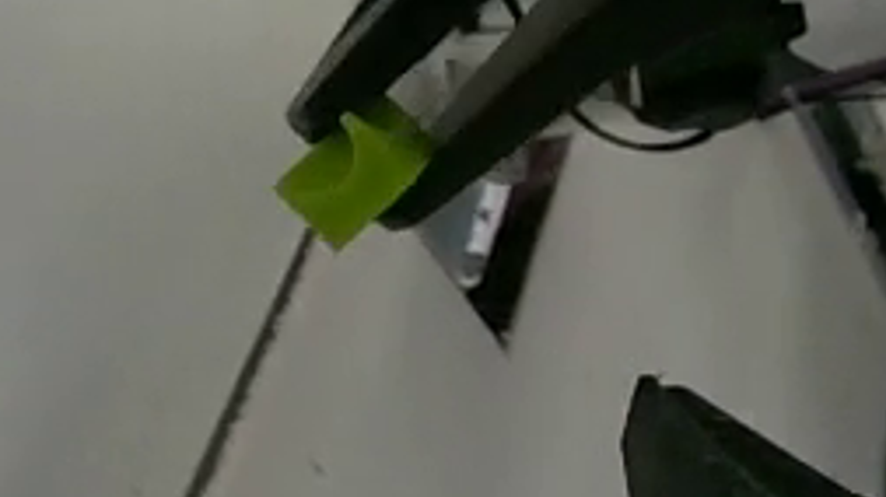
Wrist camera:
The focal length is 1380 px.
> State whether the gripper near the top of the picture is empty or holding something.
Holding something
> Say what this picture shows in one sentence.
A blurry view of dark gripper fingers pinching a green, notched block in front of pale surfaces.
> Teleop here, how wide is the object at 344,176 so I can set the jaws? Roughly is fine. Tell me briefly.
Looks like 13 mm.
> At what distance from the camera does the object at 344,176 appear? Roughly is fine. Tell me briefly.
Roughly 187 mm from the viewpoint.
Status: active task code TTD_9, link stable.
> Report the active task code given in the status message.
TTD_9
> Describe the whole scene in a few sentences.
A dark two-fingered gripper holds a bright green block with a curved notch in it. Behind it are pale, plain surfaces with a dark narrow gap running between them, and some black cables and equipment are near the top right. Another dark, pointed shape pokes in at the bottom right, and the picture is rather blurry.
